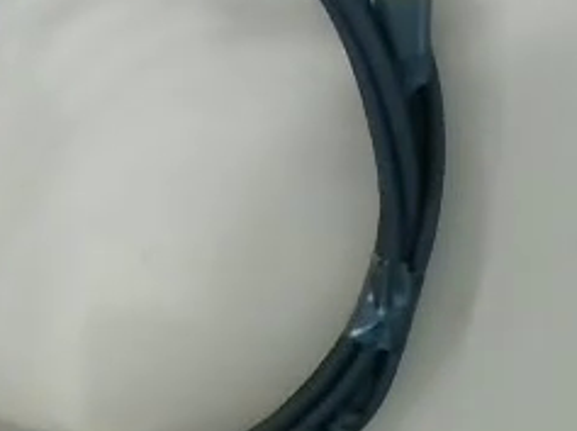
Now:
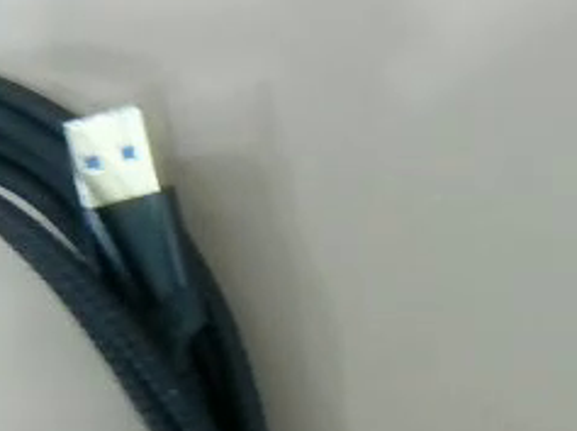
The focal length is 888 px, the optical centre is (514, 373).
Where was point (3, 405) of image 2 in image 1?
[242, 118]
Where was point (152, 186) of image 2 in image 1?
out of view
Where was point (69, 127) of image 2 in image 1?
out of view
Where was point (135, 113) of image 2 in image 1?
out of view
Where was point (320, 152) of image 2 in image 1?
out of view
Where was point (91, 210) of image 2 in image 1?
out of view
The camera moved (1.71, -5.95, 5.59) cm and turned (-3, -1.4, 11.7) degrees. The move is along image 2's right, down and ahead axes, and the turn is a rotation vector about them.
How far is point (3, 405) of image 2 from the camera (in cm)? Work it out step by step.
In image 1: (242, 118)
Lens distortion: too large to triangulate
Depth ≈ 13.2 cm
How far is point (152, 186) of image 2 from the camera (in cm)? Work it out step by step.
In image 1: out of view, so can't triangulate
Depth ≈ 11.2 cm
